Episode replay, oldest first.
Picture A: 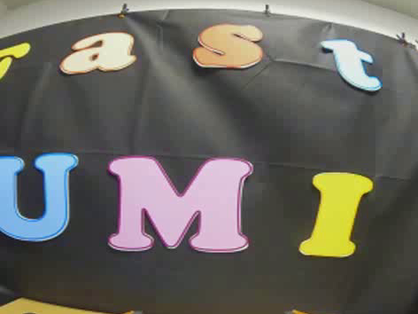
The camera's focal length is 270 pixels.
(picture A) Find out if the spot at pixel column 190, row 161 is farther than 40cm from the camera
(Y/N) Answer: Y
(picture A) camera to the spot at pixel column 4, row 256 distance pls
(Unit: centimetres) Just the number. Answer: 59
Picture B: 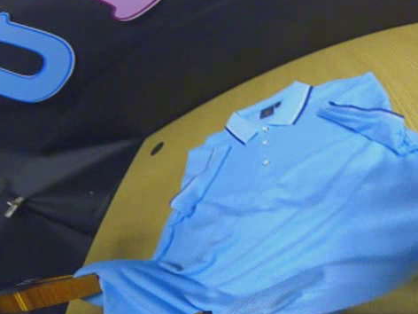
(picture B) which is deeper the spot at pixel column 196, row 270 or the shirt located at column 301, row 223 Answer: spot at pixel column 196, row 270
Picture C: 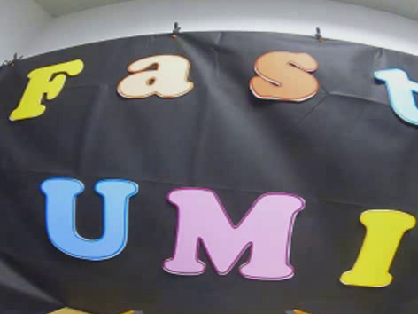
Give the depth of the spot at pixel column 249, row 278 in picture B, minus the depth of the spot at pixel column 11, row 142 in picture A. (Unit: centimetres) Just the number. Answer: -40
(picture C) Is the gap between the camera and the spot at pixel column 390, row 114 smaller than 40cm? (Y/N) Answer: N
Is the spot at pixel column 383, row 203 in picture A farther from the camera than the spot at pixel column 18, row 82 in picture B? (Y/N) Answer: Y
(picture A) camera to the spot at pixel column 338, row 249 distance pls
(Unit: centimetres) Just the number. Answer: 67
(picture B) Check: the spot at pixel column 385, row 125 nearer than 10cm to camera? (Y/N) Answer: N
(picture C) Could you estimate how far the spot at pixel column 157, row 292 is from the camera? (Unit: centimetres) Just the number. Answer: 70
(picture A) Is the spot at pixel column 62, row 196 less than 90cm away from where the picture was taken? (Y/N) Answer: Y
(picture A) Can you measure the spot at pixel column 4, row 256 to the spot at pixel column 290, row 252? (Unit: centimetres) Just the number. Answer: 88
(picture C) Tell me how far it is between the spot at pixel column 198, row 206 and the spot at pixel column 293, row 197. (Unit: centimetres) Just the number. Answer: 25
